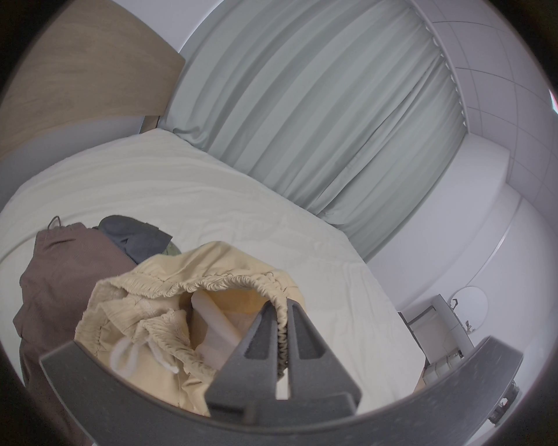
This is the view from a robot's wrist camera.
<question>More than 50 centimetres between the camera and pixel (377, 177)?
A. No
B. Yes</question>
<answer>B</answer>
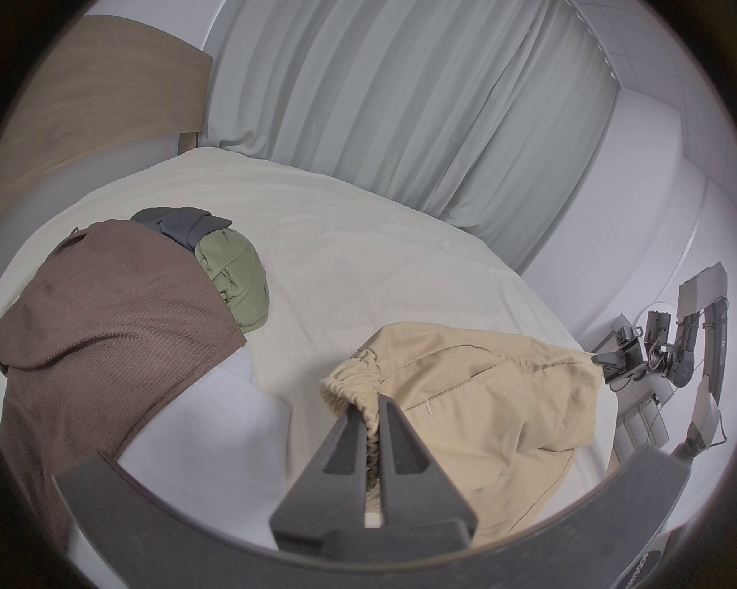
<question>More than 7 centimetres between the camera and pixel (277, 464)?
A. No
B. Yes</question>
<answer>B</answer>
